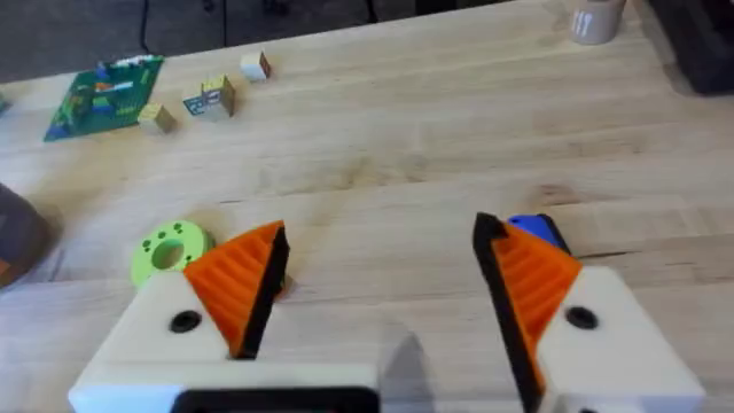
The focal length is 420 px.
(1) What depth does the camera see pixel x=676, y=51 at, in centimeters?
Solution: 45.7 cm
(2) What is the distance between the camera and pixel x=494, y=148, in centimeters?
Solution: 44.6 cm
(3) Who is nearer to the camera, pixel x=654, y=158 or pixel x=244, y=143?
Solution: pixel x=654, y=158
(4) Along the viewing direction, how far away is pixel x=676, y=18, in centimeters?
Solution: 46.3 cm
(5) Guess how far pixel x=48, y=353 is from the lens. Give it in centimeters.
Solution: 42.8 cm
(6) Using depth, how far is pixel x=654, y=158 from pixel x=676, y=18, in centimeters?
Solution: 18.3 cm
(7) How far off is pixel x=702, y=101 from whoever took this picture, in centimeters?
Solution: 42.4 cm
